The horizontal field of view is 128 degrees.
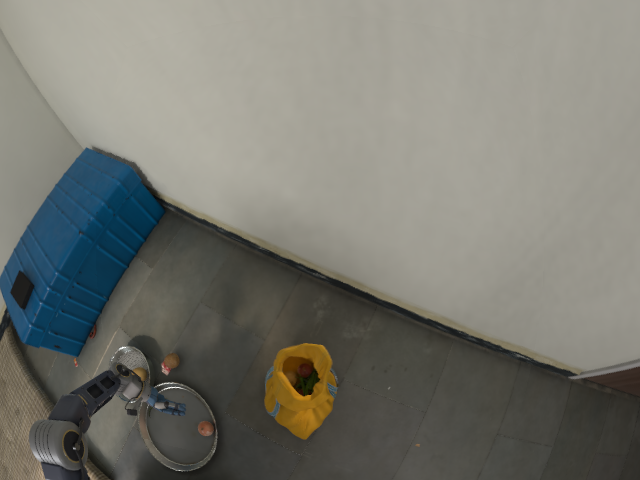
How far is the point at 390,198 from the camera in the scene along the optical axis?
48.7 cm

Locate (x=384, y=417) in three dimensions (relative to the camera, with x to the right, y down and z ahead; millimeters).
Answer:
(211, 580, 793)

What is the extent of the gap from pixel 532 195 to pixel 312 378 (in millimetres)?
791

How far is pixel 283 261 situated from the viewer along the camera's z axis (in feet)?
3.461

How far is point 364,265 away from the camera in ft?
2.560

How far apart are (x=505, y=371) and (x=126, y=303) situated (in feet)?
5.111

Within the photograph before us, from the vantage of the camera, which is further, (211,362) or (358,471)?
(211,362)

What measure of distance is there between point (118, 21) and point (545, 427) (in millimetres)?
1724

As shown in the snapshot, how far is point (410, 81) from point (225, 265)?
38.82 inches

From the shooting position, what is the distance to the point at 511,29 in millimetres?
172

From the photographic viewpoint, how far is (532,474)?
589mm

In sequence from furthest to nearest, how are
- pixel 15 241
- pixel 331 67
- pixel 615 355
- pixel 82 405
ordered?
pixel 15 241 → pixel 615 355 → pixel 82 405 → pixel 331 67

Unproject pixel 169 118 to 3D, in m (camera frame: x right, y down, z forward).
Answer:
(-0.366, -0.295, 0.585)

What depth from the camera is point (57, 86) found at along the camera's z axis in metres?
0.704

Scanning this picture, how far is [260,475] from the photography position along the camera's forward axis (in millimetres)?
714

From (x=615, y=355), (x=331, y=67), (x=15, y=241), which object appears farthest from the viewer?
(x=15, y=241)

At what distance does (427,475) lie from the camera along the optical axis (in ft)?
2.209

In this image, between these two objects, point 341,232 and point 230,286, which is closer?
point 341,232

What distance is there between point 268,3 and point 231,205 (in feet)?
2.202

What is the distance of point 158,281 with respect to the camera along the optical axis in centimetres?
108.0

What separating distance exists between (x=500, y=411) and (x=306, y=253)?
90.3 centimetres

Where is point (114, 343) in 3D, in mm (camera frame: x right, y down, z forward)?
(-886, 446, 953)

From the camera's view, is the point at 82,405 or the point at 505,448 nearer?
the point at 82,405
